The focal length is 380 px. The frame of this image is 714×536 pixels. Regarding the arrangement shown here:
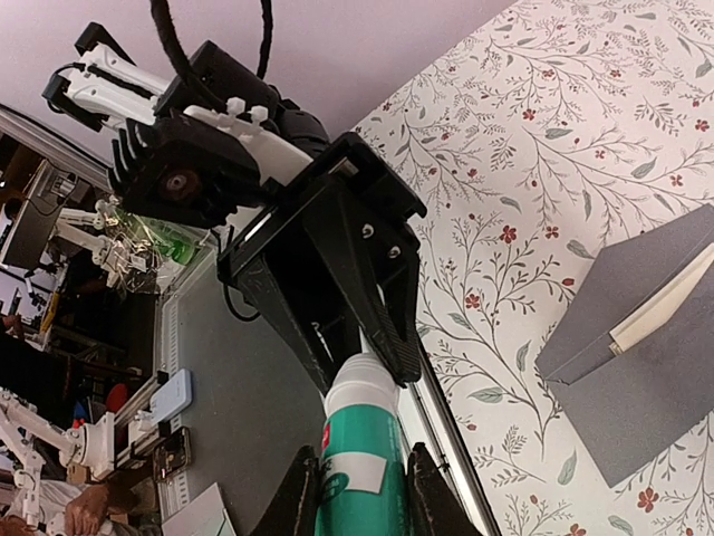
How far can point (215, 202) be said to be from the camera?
5.44 inches

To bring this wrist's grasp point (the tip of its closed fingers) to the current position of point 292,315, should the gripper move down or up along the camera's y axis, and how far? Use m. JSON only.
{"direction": "up", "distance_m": 0.032}

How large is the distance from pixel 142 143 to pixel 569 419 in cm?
32.3

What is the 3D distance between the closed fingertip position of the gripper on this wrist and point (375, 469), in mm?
15

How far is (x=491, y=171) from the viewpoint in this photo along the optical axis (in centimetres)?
40.6

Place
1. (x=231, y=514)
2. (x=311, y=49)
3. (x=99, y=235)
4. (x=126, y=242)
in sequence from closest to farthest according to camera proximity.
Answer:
1. (x=231, y=514)
2. (x=311, y=49)
3. (x=126, y=242)
4. (x=99, y=235)

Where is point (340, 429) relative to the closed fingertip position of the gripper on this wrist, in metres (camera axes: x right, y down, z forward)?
(-0.006, -0.008, 0.003)

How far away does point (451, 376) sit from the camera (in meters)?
0.343

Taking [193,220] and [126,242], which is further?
[126,242]

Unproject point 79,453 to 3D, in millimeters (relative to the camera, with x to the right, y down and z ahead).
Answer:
(-657, 443, 655)

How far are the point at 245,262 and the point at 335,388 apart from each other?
0.080m

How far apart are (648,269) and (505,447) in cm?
19.5

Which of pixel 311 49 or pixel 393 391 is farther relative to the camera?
pixel 311 49

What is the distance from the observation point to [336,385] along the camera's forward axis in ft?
0.390

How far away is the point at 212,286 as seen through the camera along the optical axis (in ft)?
2.284

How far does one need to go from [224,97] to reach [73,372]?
284.7 cm

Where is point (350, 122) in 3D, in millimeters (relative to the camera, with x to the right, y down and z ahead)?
(-14, -261, 660)

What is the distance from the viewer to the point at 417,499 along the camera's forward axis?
67 millimetres

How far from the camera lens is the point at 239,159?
5.14 inches

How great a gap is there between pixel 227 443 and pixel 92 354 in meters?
3.179

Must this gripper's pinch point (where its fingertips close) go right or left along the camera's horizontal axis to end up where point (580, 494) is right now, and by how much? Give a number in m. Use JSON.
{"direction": "right", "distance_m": 0.173}

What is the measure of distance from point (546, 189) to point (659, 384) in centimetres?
22.1

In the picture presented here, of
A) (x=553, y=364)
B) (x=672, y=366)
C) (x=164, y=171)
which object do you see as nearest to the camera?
(x=164, y=171)

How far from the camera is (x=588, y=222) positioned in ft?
1.027

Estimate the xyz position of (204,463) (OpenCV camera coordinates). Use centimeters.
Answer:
(-24.1, 31.0, 51.0)

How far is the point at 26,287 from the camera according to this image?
98.64 inches

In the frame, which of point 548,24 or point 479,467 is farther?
point 548,24
